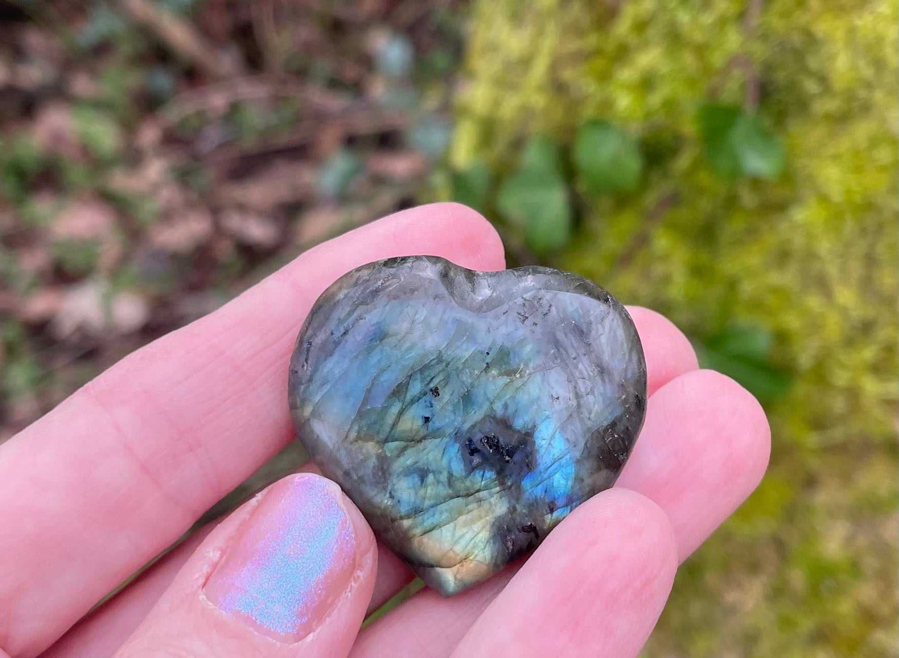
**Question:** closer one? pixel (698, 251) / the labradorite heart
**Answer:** the labradorite heart

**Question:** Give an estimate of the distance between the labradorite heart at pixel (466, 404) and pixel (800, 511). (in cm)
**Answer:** 4.8 cm

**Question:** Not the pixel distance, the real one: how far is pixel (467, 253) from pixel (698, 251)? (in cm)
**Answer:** 3.2 cm

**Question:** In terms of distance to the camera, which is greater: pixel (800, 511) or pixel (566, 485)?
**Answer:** pixel (800, 511)

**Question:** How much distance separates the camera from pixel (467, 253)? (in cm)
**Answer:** 10.5 cm

